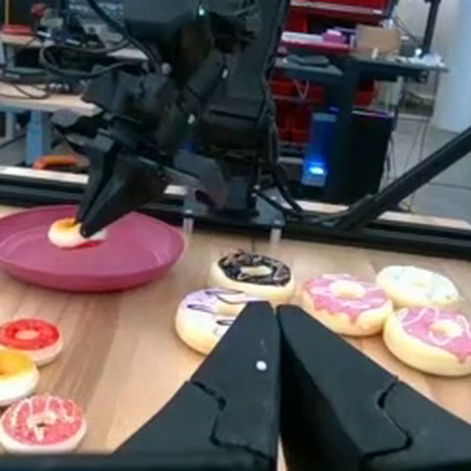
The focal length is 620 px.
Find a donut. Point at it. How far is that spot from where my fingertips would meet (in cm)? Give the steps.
Where the fingertips would meet: pixel (277, 339), depth ≈ 11.0 cm
Donut: pixel (349, 303), depth ≈ 54.4 cm
Forward = object depth - fingertip depth = 54.4 - 11.0 = 43.4 cm
Right of the fingertips ≈ 10.4 cm
Down from the fingertips ≈ 4.5 cm
Distance = √(forward² + right² + down²) = √(43.4² + 10.4² + 4.5²) = 44.9 cm
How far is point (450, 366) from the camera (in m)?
0.48
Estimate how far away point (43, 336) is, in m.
0.45
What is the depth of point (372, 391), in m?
0.07
